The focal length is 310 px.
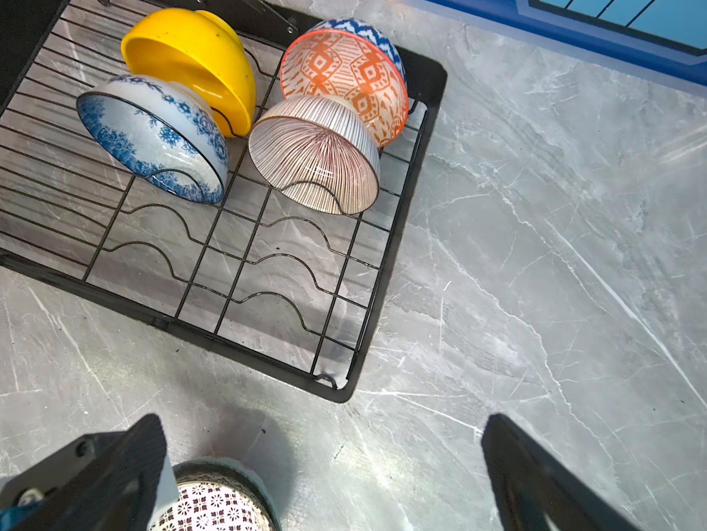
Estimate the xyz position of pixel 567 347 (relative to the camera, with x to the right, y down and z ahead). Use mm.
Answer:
(208, 74, 329)

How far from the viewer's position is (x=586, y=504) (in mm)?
70

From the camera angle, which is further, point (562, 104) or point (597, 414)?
point (562, 104)

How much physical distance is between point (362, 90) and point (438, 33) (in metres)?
0.144

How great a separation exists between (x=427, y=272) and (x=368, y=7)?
0.998 feet

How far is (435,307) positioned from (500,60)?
0.284m

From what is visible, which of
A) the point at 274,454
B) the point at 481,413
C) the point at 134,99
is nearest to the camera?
the point at 134,99

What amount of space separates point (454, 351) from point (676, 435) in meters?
0.218

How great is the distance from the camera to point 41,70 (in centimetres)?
30.7

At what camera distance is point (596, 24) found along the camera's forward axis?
0.384 metres

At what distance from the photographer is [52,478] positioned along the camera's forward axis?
106mm

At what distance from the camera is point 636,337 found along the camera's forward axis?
33.8 cm

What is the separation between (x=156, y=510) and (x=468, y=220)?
322 millimetres

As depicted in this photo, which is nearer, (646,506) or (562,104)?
(646,506)

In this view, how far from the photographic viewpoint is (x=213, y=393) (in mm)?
286

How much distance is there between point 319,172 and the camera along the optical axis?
307 millimetres

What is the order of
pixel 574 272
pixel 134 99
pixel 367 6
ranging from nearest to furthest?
1. pixel 134 99
2. pixel 574 272
3. pixel 367 6

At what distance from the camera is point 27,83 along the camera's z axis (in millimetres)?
304

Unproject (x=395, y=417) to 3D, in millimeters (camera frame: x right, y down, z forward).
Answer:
(37, 131, 301)

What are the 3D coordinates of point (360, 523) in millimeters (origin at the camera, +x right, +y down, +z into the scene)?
(5, 209, 285)

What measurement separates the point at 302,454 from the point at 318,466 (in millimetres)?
17

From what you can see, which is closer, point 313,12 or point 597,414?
point 597,414

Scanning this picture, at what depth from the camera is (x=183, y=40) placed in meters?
0.212
